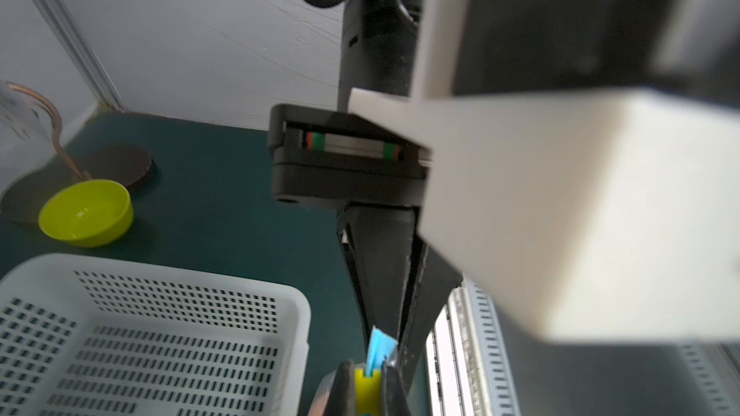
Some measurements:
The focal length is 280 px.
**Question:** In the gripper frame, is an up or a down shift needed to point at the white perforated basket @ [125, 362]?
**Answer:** Down.

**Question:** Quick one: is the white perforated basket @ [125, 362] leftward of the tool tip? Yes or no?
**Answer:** Yes.

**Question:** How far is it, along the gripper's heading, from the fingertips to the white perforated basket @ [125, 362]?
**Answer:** Approximately 19.1 centimeters.

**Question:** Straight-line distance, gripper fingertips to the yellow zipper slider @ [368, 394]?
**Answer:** Approximately 0.7 centimeters.

